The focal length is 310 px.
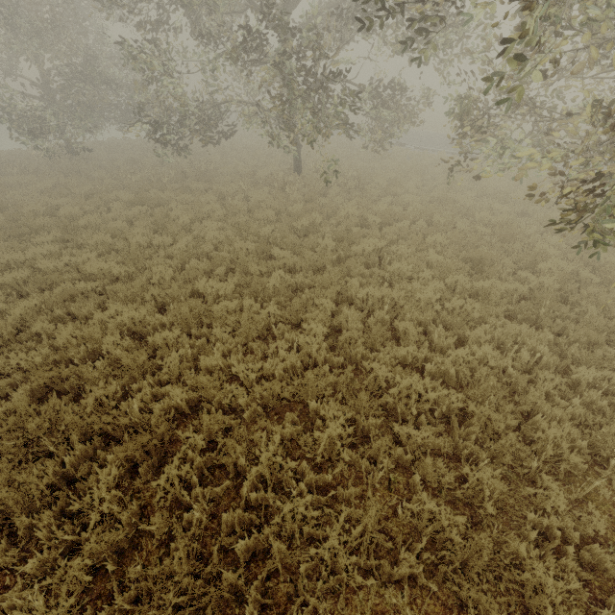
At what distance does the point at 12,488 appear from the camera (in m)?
3.46

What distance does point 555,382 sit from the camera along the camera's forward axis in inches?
193

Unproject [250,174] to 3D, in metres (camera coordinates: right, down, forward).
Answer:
(-2.80, -6.51, 15.04)

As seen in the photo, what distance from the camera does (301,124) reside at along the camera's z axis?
9367 millimetres

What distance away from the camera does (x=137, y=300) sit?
22.2 feet

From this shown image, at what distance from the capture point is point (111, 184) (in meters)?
14.6

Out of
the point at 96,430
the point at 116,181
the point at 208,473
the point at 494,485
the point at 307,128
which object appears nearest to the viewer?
the point at 494,485

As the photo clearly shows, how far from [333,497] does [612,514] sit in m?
3.36

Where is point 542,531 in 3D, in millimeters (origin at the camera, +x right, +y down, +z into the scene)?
(2713, 2591, 3551)

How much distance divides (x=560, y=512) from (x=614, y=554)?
65 cm

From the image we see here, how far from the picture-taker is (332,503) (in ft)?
12.7

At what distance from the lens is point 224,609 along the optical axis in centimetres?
310

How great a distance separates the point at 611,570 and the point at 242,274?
307 inches

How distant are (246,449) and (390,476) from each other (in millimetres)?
1958

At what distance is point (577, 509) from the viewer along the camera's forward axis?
3770mm

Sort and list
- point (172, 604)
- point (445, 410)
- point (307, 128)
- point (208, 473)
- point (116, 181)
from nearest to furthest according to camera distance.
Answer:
1. point (172, 604)
2. point (208, 473)
3. point (445, 410)
4. point (307, 128)
5. point (116, 181)

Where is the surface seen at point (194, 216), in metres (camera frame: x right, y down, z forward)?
(-4.06, -3.27, 11.06)

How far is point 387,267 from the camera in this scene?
7.65 m

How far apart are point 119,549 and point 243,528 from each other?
4.54 ft

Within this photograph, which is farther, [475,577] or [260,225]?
[260,225]

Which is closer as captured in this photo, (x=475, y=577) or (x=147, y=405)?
(x=475, y=577)

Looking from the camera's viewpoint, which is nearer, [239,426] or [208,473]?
[208,473]

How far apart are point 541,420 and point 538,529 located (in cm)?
150
